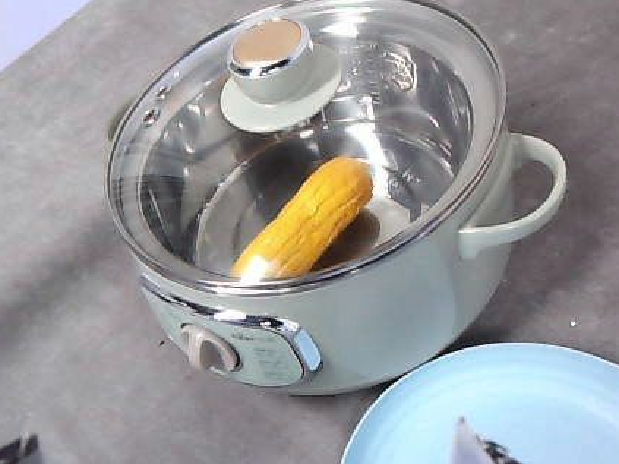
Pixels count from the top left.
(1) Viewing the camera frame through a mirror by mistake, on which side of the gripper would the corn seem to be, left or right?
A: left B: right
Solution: A: left
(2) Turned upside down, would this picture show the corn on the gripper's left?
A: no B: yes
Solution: B: yes
